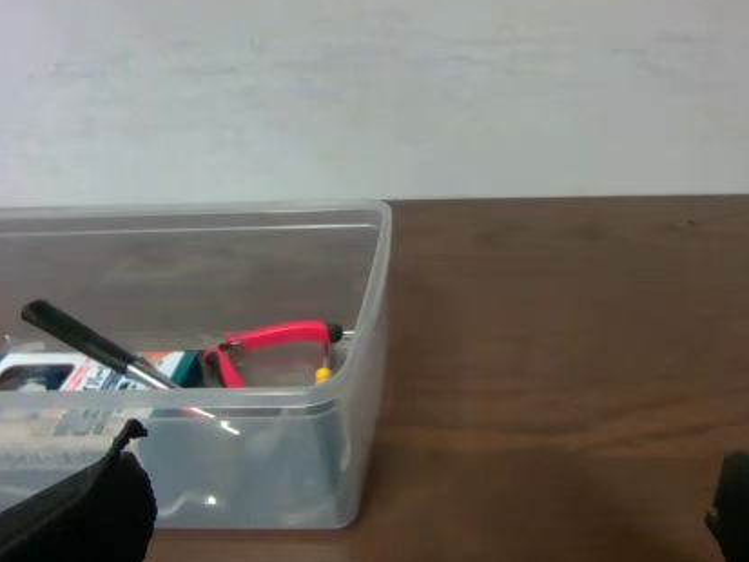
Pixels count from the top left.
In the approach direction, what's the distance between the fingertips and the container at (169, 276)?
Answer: 30.2 centimeters
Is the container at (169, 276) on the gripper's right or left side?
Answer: Left
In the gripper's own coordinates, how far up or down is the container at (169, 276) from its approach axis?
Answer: 9.3 centimeters down
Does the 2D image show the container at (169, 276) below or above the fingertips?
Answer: Above
